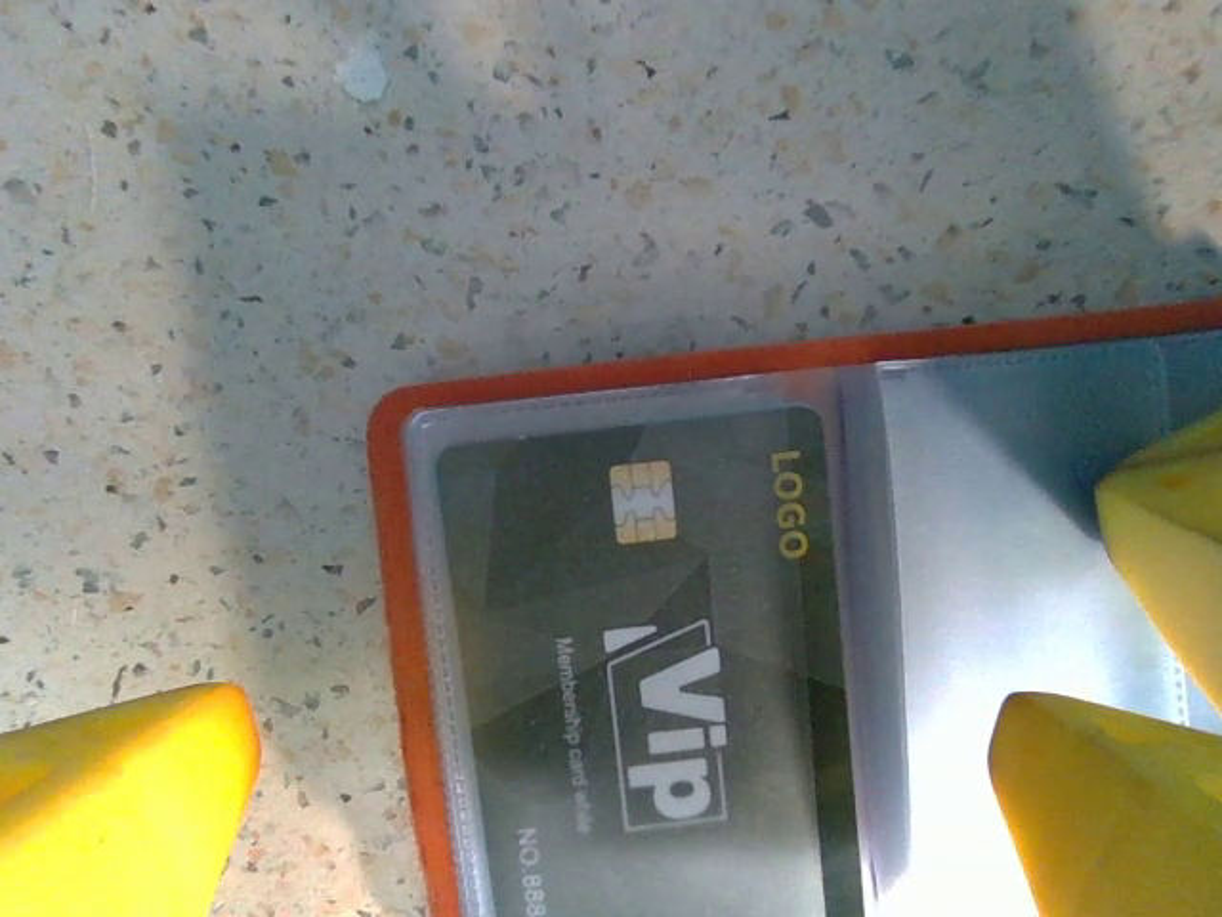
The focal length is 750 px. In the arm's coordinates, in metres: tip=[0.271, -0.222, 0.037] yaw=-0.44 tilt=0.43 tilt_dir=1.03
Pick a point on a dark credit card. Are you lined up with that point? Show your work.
Dark credit card: at (642, 572)
Spot straight below the gripper: (616, 685)
Error right in the picture ≈ 0.004 m
Error up in the picture ≈ 0.016 m
Picture right, in the arm's axes = (cos(yaw), sin(yaw)) = (cos(-0.44), sin(-0.44)) = (0.905, -0.426)
Picture up, in the arm's axes = (-sin(yaw), cos(yaw)) = (0.426, 0.905)
Move = error right * picture right + error up * picture up = 0.004 * (0.905, -0.426) + 0.016 * (0.426, 0.905) = (0.010, 0.013) m
Goal = tip + move = (0.271, -0.222) + (0.010, 0.013) = (0.281, -0.209) m
Distance to move = sqrt(0.010^2 + 0.013^2) = 0.016 m
Lined up (within 0.02 m)? 0.016 < 0.02, so yes
